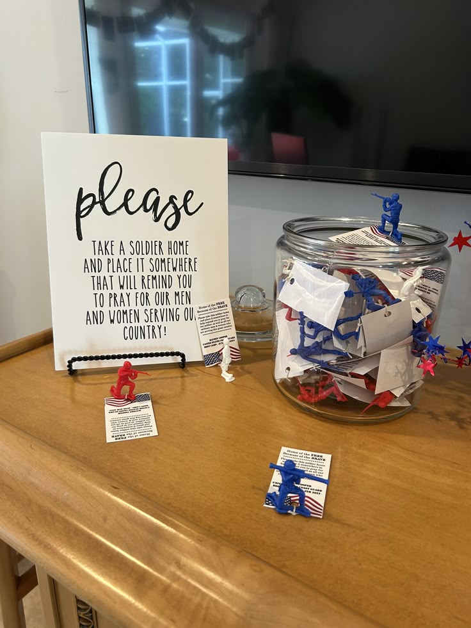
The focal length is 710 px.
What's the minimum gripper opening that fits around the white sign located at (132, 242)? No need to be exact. Roughly 7 in
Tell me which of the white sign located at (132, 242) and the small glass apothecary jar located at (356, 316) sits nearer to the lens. The small glass apothecary jar
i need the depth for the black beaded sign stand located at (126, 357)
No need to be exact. Roughly 30 in
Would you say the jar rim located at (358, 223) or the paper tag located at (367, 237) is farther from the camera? The jar rim
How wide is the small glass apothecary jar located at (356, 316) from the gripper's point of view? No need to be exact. Roughly 7 in
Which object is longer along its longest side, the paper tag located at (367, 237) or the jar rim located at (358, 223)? The jar rim
